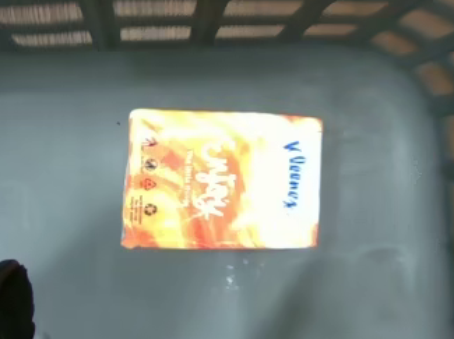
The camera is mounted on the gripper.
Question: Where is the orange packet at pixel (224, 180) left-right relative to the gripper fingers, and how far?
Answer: left by 0.011 metres

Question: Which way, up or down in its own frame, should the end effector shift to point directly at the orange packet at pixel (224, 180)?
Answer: down

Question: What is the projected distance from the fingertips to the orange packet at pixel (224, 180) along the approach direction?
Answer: roughly 0.078 metres

